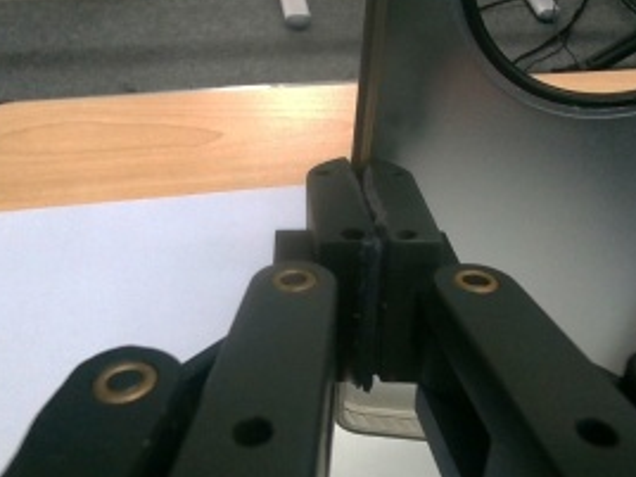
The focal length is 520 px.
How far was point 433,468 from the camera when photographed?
0.702 feet

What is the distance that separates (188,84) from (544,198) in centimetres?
121.5

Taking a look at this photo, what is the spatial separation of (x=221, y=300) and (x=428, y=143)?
15.1cm

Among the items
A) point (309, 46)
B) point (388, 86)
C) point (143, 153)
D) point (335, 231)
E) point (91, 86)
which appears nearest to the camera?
point (335, 231)

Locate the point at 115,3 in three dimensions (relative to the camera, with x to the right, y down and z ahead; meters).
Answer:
(-0.532, -0.616, 1.359)

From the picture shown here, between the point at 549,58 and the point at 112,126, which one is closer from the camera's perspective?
the point at 112,126

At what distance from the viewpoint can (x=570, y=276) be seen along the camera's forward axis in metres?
0.152

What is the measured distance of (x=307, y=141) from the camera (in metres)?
0.332

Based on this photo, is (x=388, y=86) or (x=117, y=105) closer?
(x=388, y=86)

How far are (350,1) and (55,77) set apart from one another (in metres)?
0.821

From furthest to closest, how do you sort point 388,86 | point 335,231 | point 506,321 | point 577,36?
point 577,36 → point 388,86 → point 335,231 → point 506,321

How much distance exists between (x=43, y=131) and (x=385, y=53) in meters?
0.276

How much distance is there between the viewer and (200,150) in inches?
12.53

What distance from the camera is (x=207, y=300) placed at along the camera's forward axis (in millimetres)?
244

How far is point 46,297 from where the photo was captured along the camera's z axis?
235 mm

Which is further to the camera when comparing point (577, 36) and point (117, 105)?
point (577, 36)

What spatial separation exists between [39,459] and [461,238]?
11.9 cm

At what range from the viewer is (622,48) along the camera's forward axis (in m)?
1.272

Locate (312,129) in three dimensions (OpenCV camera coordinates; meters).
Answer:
(-0.004, -0.071, 0.337)

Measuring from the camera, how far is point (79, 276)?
0.243m

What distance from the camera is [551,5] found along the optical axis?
1.515m

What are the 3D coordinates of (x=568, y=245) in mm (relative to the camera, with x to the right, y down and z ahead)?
(70, 2, 144)

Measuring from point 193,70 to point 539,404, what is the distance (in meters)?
1.322
